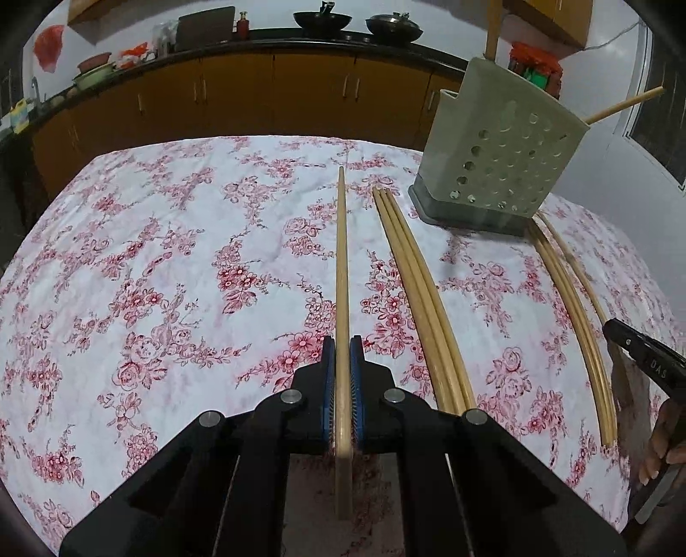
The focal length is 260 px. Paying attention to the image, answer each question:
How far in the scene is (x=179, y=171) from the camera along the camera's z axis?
0.731 ft

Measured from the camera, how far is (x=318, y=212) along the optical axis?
20.1 cm

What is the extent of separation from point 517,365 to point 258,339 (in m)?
0.157

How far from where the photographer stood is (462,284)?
0.571 ft

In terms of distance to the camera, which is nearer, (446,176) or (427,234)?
(446,176)

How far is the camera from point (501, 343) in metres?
0.145

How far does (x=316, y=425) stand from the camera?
0.066 metres

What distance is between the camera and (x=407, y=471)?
0.155 feet

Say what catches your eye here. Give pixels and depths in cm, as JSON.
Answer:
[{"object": "chopstick", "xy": [342, 266], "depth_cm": 15.9}, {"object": "pale green perforated utensil holder", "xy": [497, 159], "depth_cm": 16.4}]

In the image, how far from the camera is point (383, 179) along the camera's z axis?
250 mm

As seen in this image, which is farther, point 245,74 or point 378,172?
point 245,74

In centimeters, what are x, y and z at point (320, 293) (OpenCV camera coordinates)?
(-1.2, 0.9, 15.3)

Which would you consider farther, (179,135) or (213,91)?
(179,135)

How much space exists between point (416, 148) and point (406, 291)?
1407 mm

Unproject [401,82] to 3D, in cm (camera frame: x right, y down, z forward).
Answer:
(28.7, -95.7, 100.8)

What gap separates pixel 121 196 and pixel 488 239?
36.5 cm

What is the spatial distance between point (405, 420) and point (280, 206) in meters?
0.179

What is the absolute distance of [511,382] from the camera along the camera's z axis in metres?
0.128
